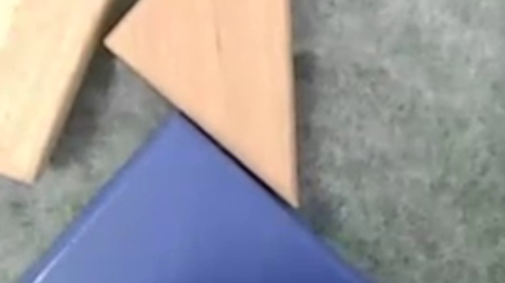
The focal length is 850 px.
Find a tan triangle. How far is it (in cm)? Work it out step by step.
Position in the image: (227, 34)
Opposite edges: (109, 32), (288, 24)
Size in the image = √((288 - 109)² + (32 - 24)²) = 179 px
Actual size ≈ 2.3 cm
Distance = focal length · actual size / size in the image = 850 · 2.3 / 179 = 10.9 cm
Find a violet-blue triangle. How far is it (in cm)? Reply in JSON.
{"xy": [189, 268], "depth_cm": 11.5}
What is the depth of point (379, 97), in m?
0.125
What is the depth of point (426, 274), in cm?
12.9
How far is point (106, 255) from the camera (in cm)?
11.3
